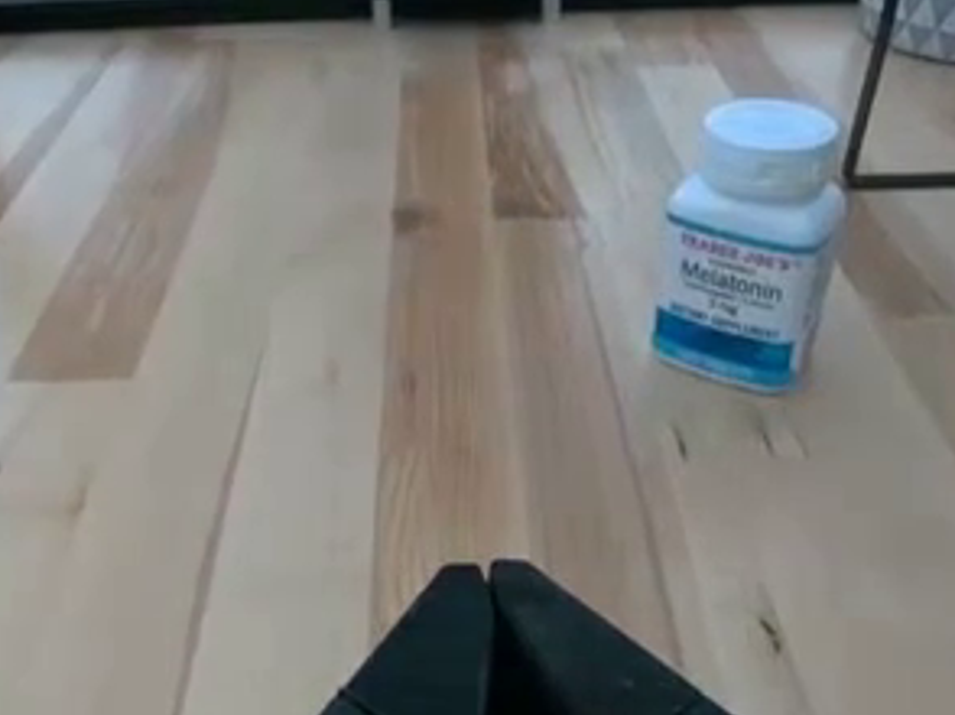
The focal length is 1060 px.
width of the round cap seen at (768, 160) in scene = 3.5 centimetres.
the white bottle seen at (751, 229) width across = 5.0 centimetres.
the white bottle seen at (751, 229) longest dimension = 8.6 centimetres.
